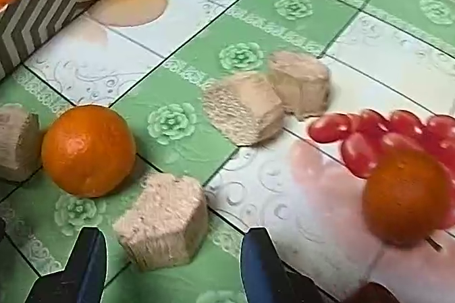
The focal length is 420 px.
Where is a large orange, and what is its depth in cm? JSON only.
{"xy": [90, 150], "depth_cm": 13.8}
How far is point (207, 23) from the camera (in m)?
0.21
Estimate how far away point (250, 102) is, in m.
0.15
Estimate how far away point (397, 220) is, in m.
0.12
